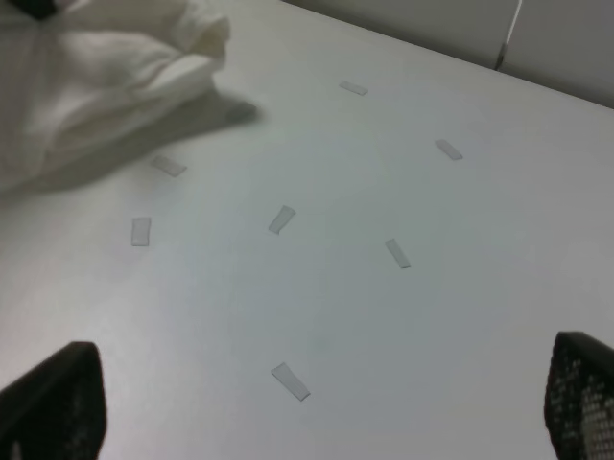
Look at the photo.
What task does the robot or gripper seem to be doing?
Handling a piece of fabric

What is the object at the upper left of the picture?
A crumpled white cloth

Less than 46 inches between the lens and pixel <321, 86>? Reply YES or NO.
YES

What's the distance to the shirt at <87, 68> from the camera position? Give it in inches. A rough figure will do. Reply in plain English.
I'd say 17 inches.

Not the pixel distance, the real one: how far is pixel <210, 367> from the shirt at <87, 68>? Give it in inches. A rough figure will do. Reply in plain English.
Best guess: 9 inches.

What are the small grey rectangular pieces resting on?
The small grey pieces are on a white, flat surface.

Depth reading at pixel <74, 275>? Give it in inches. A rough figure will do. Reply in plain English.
It's about 16 inches away.

